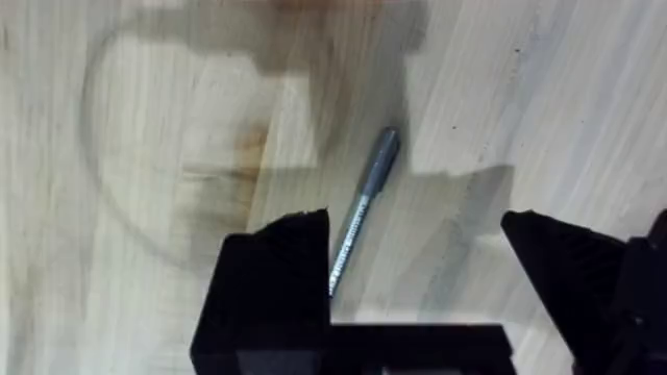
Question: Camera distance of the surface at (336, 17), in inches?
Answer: About 8.5 in from the camera.

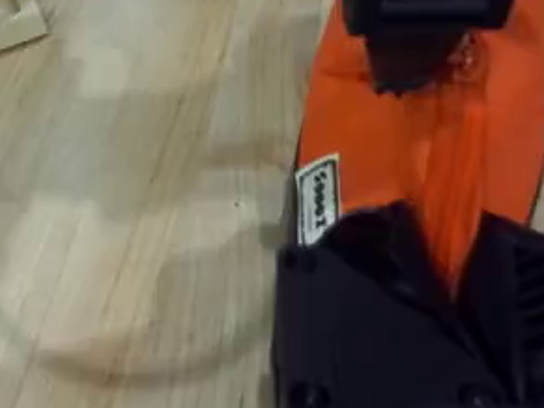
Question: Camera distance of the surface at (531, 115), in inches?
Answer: About 8.8 in from the camera.

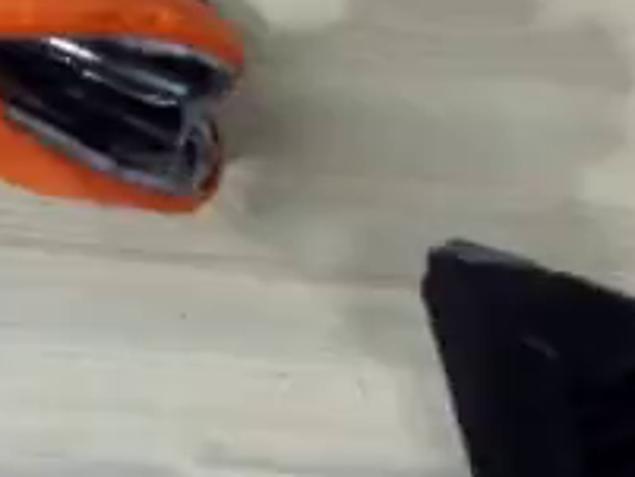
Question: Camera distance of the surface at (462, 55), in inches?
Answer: About 18.7 in from the camera.

